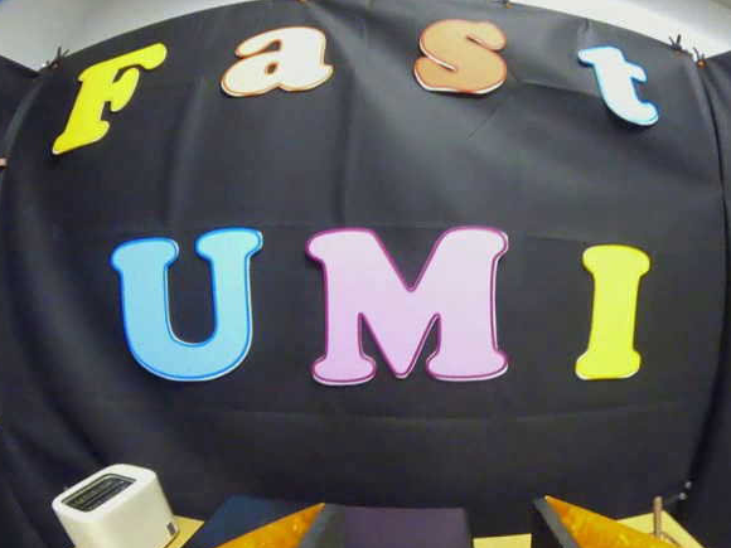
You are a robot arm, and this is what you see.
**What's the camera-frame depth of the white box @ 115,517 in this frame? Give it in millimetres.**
The white box @ 115,517 appears at a camera distance of 441mm.

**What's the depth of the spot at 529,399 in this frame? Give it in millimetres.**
The spot at 529,399 appears at a camera distance of 755mm.

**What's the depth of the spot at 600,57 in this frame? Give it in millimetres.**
The spot at 600,57 appears at a camera distance of 816mm.

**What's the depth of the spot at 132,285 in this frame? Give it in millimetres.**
The spot at 132,285 appears at a camera distance of 814mm.

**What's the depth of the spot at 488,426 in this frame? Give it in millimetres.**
The spot at 488,426 appears at a camera distance of 754mm.

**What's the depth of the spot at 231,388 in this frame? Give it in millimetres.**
The spot at 231,388 appears at a camera distance of 788mm.

